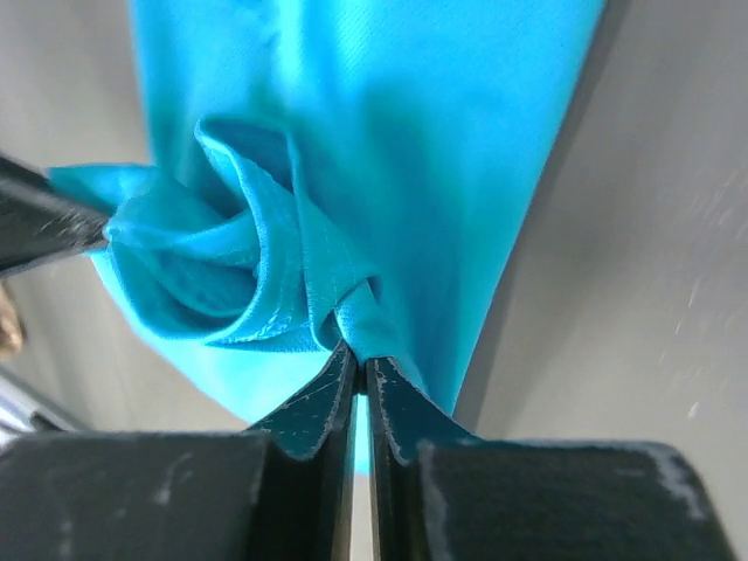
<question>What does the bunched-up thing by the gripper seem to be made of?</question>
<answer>It seems to be made of soft fabric.</answer>
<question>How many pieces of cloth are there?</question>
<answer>Just one</answer>
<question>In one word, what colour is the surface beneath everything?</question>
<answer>Grey</answer>
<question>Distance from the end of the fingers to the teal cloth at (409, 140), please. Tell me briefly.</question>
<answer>Looks like 0.075m.</answer>
